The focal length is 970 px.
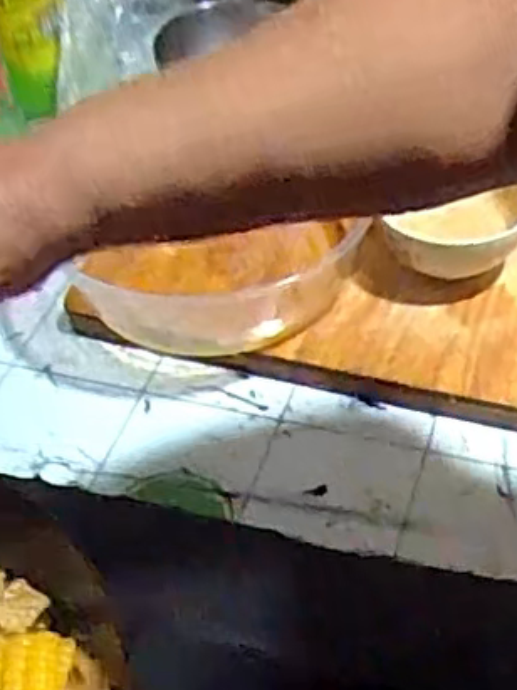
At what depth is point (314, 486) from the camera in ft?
2.040

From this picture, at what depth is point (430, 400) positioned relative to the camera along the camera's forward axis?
64.6 cm

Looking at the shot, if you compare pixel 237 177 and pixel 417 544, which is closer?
pixel 237 177

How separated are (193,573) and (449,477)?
6.88 inches

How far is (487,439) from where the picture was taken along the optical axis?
63.3 centimetres

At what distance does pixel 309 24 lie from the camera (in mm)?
378

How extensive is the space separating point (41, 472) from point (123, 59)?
0.429 metres

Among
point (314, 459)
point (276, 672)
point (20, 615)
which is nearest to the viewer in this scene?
point (20, 615)

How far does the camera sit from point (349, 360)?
0.663 metres

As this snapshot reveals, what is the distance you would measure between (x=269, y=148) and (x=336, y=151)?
0.081ft

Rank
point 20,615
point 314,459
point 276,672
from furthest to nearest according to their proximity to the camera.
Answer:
point 314,459 > point 276,672 > point 20,615

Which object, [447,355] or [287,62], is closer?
[287,62]

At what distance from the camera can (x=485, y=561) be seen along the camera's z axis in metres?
0.572

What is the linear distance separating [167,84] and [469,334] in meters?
0.361

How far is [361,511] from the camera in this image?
60.5 centimetres

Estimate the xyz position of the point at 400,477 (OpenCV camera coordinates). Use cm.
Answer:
(9.2, 8.6, 61.9)

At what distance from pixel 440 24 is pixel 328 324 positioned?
329 mm

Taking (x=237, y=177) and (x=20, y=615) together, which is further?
(x=20, y=615)

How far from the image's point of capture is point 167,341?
70.0 centimetres

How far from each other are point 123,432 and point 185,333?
3.30 inches

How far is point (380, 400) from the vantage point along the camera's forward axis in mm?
656

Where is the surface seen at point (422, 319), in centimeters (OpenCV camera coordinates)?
(11.6, -1.7, 68.7)

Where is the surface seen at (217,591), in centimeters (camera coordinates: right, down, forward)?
(-2.5, 14.6, 56.5)
